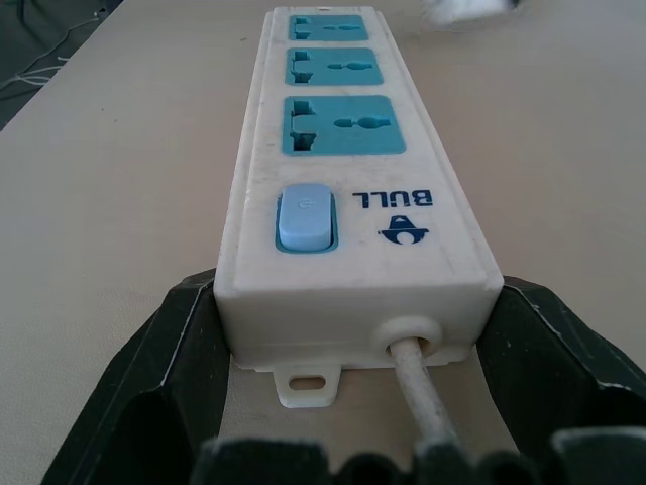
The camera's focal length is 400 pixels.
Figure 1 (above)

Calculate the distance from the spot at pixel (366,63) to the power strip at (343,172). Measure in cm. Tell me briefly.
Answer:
About 6.7cm, straight-line.
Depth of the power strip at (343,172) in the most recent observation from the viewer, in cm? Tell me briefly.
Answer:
About 9.7cm.
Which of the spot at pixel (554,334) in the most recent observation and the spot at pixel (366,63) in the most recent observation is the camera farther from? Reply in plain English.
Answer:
The spot at pixel (366,63) in the most recent observation, I'd say.
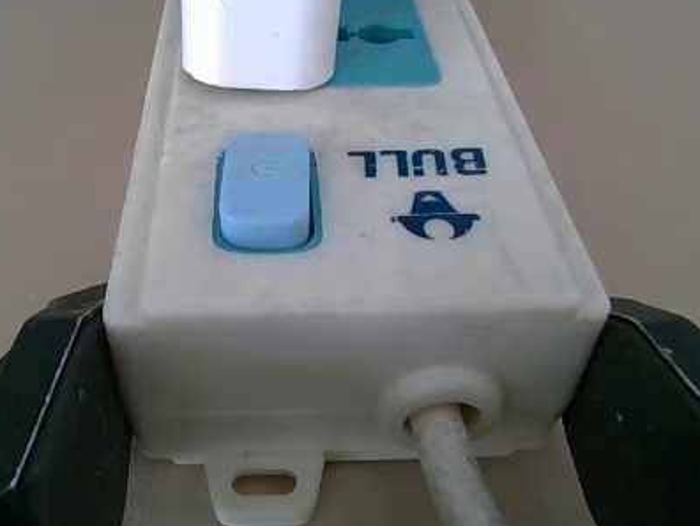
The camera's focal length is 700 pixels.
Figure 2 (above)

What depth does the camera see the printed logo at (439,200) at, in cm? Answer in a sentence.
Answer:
I'd estimate 8.9cm.
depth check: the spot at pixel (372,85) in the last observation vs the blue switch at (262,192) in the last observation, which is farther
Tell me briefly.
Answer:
Probably the spot at pixel (372,85) in the last observation.
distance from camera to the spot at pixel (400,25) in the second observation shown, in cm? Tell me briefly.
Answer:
Close to 11.7cm.
